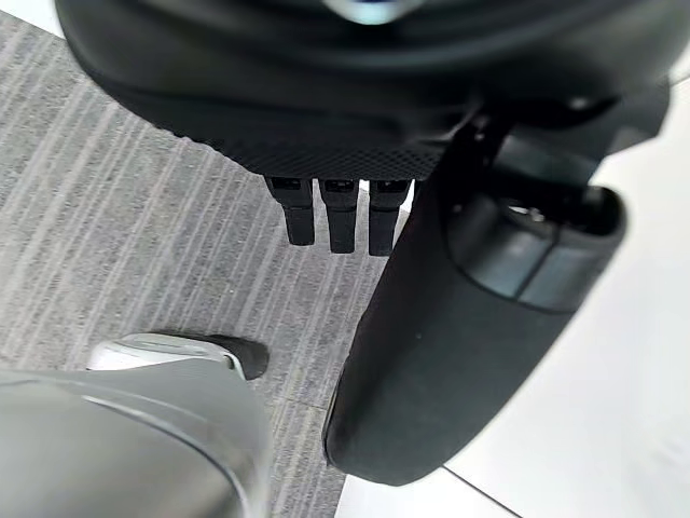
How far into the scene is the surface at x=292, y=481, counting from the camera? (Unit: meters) approximately 0.544 m
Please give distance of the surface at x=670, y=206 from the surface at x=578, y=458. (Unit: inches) approximately 8.9 in
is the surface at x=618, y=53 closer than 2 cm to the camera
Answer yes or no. no
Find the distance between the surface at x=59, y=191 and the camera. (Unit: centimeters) approximately 49.1 cm
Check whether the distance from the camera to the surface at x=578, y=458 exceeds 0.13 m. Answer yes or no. yes
